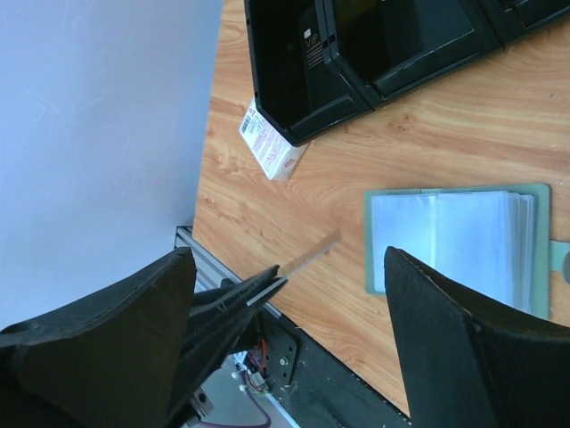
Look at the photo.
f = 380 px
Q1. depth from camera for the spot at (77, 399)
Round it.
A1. Approximately 7 centimetres

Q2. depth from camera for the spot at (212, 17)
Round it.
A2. Approximately 68 centimetres

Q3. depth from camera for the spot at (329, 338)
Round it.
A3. Approximately 46 centimetres

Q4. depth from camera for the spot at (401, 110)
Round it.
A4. Approximately 38 centimetres

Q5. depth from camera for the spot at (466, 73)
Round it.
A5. Approximately 32 centimetres

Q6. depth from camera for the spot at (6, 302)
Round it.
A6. Approximately 64 centimetres

